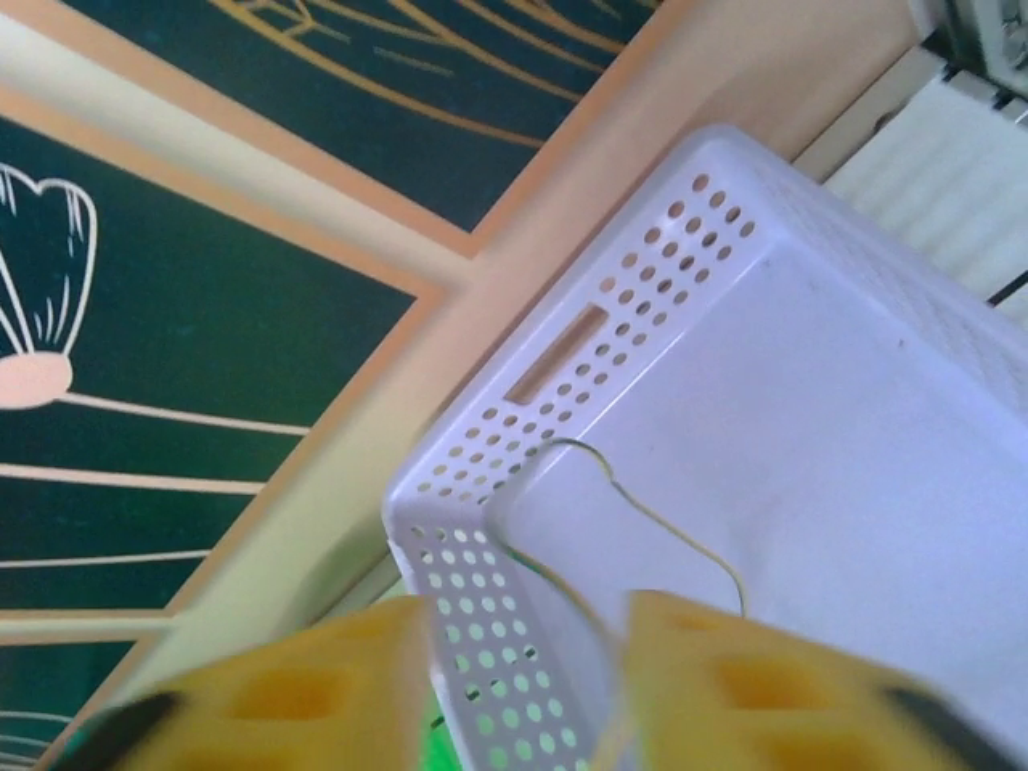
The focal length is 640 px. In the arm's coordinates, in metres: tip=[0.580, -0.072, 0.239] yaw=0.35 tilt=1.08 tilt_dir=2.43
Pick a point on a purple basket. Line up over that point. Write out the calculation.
Purple basket: at (837, 402)
Where the gripper would land: (910, 648)
Offset right in the picture ~ -0.004 m
Offset up in the picture ~ 0.099 m
Picture right, in the arm's axes = (cos(yaw), sin(yaw)) = (cos(0.35), sin(0.35)) = (0.939, 0.343)
Picture up, in the arm's axes = (-sin(yaw), cos(yaw)) = (-0.343, 0.939)
Move = offset right * picture right + offset up * picture up = -0.004 * (0.939, 0.343) + 0.099 * (-0.343, 0.939) = (-0.038, 0.092) m
Target = tip + move = (0.580, -0.072) + (-0.038, 0.092) = (0.542, 0.020) m
Distance to move = sqrt((-0.038)**2 + 0.092**2) = 0.100 m
Lined up to begin with (within 0.02 m)? 0.100 >= 0.02, so no
